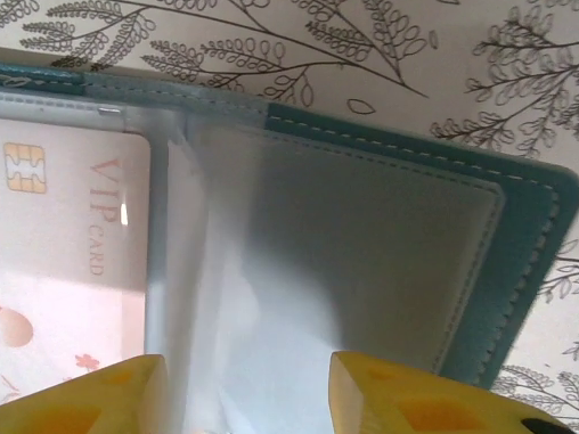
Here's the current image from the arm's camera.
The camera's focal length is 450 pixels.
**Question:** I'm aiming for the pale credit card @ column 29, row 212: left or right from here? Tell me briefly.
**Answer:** Left, no doubt.

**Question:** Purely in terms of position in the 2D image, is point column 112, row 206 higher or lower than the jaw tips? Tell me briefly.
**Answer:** In the 2D image, point column 112, row 206 appears higher than the jaw tips.

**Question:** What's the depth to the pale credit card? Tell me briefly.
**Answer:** Roughly 4.1 in.

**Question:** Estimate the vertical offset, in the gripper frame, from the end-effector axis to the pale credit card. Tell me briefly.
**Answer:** 1.0 in up in the wrist view.

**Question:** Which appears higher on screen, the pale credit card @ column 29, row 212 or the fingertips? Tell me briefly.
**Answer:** In the photo, the pale credit card @ column 29, row 212 appears higher than the fingertips.

